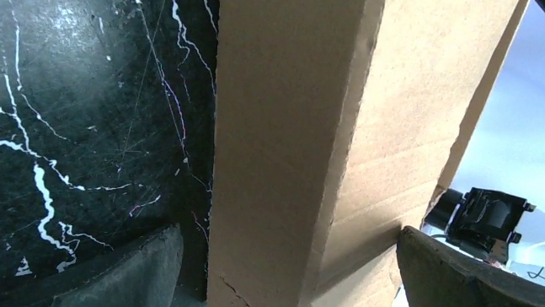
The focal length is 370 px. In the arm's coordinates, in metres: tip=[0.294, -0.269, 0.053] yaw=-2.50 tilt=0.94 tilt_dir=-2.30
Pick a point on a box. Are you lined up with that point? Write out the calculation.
Box: pixel (355, 59)
Where the gripper would land, going straight down: (287, 230)
Error right in the image: about -0.005 m (measured in the arm's xy plane; from this camera angle, the point appears right of the landing spot)
Error up in the image: about 0.079 m
Image right, in the arm's axes = (cos(yaw), sin(yaw)) = (cos(-2.50), sin(-2.50)) = (-0.801, -0.598)
Image up, in the arm's axes = (-sin(yaw), cos(yaw)) = (0.598, -0.801)
Move = error right * image right + error up * image up = -0.005 * (-0.801, -0.598) + 0.079 * (0.598, -0.801) = (0.051, -0.060) m
Target = tip + move = (0.294, -0.269) + (0.051, -0.060) = (0.345, -0.329) m
Length of the move = sqrt(0.051^2 + (-0.060)^2) = 0.079 m
Lined up (within 0.02 m)? 0.079 >= 0.02, so no
